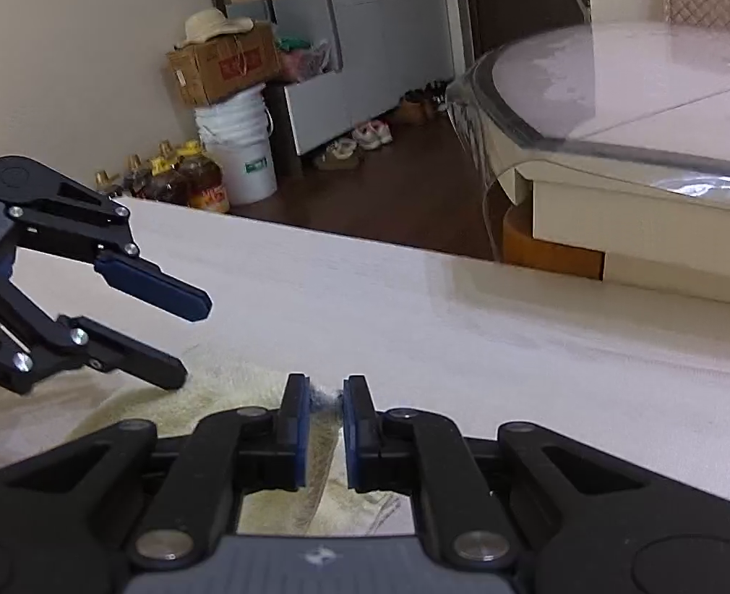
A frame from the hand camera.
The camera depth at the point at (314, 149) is 238 cm.
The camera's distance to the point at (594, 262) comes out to 32 cm.
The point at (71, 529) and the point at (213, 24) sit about 219 cm from each other.
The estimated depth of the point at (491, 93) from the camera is 39 cm.
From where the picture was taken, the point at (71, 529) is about 5 cm away.
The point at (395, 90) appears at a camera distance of 271 cm.
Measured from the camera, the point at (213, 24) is 186 cm away.
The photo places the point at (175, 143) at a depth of 205 cm.
